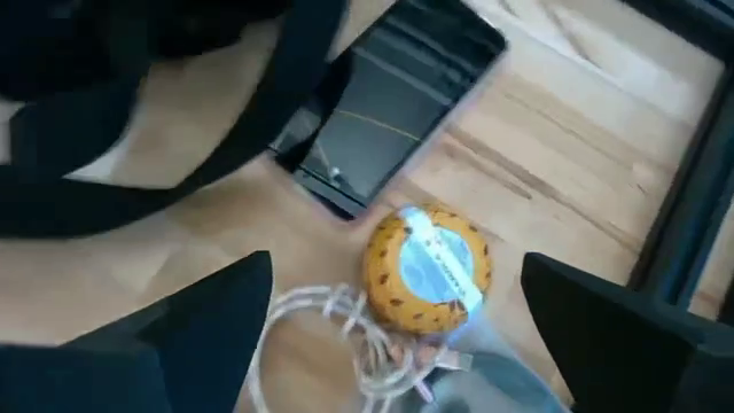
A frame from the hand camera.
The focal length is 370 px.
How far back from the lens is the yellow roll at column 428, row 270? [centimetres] 16.5 cm
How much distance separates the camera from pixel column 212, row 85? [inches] 8.3 in
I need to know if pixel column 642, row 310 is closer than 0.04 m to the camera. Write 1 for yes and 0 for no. 0
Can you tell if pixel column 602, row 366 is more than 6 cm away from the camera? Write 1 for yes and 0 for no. 1
